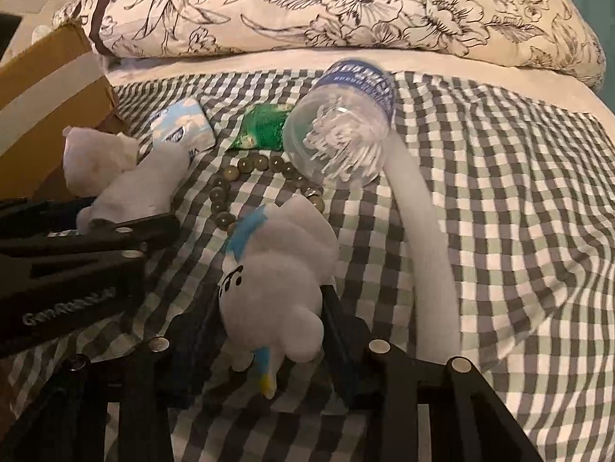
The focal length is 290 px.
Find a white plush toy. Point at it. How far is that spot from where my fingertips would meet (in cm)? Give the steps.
Where the fingertips would meet: pixel (270, 296), depth: about 12.9 cm
White plush toy: pixel (280, 252), depth: about 10.8 cm
Ahead = object depth - fingertip depth = 10.8 - 12.9 = -2.1 cm
Right of the fingertips: about 0.4 cm
Down from the fingertips: about -2.3 cm
Distance = sqrt(ahead^2 + right^2 + down^2) = sqrt((-2.1)^2 + 0.4^2 + (-2.3)^2) = 3.1 cm
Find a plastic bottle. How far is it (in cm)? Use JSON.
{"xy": [334, 132], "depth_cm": 15.8}
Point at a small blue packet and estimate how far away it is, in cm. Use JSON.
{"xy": [182, 122], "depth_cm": 23.0}
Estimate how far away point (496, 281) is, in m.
0.12
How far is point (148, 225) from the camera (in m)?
0.13
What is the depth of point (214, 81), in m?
0.32
